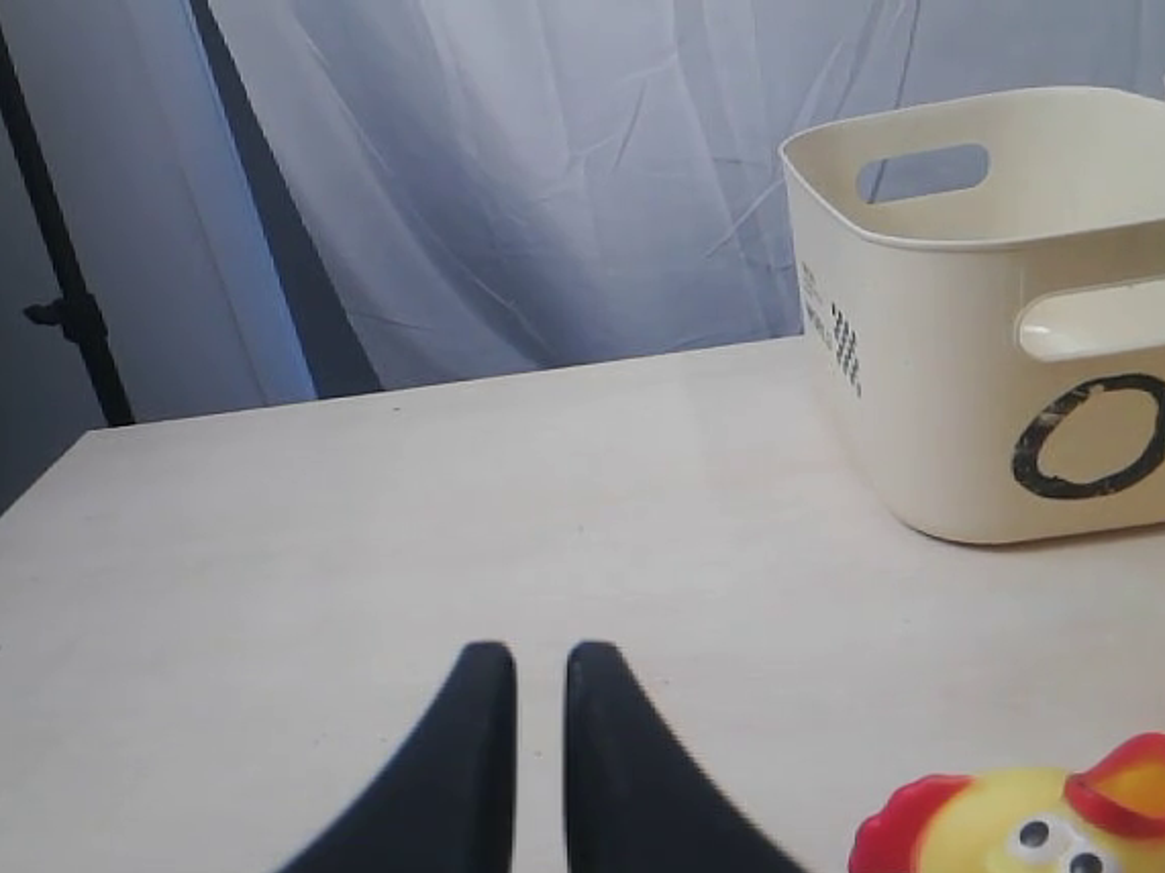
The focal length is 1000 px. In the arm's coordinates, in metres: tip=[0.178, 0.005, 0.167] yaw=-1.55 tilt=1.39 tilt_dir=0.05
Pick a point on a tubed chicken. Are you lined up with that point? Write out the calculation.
Tubed chicken: pixel (1049, 867)
Where the gripper would land if lowered vertically: below the image
Gap right in the image ≈ 0.098 m
Gap up in the image ≈ 0.062 m
Image right, in the arm's axes = (cos(yaw), sin(yaw)) = (cos(-1.55), sin(-1.55)) = (0.021, -1.000)
Image up, in the arm's axes = (-sin(yaw), cos(yaw)) = (1.000, 0.021)
Move = gap right × image right + gap up × image up = 0.098 × (0.021, -1.000) + 0.062 × (1.000, 0.021) = (0.064, -0.097) m
Target = tip + move = (0.178, 0.005) + (0.064, -0.097) = (0.242, -0.092) m
Length of the move = √(0.064² + (-0.097)²) = 0.116 m
Lined up (within 0.02 m)? 0.116 ≥ 0.02, so no
